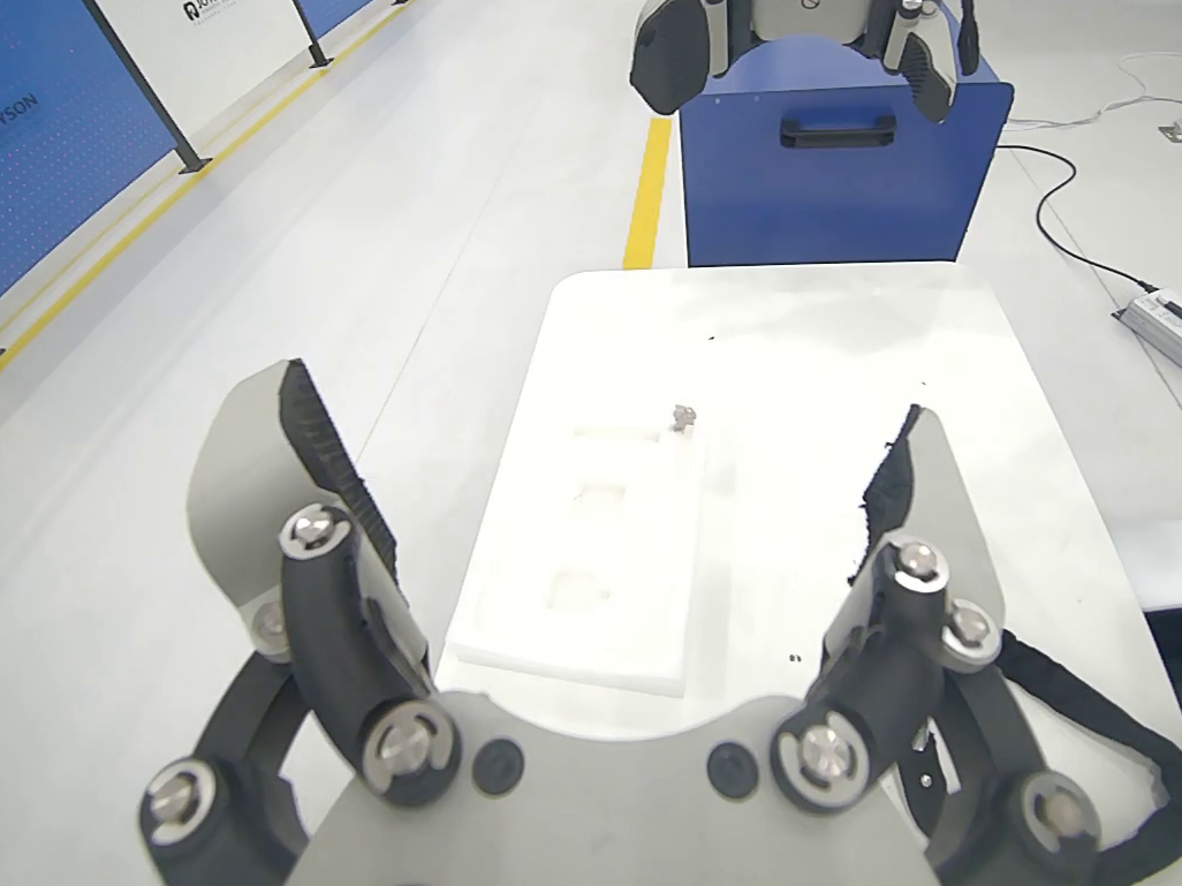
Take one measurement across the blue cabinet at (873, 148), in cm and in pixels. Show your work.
Physical size ≈ 40.4 cm
Opposite edges: (682, 153), (995, 145)
Size in pixels = √((995 − 682)² + (153 − 145)²) = 313 px
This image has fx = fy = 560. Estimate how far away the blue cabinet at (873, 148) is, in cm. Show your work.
Depth = focal length × physical size ÷ size in pixels = 560 × 40.4 ÷ 313 = 72.3 cm
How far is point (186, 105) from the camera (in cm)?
284.8
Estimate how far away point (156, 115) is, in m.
2.651
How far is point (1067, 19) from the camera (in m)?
2.774
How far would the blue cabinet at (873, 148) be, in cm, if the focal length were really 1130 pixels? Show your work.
Depth = focal length × physical size ÷ size in pixels = 1130 × 40.4 ÷ 313 = 145.9 cm
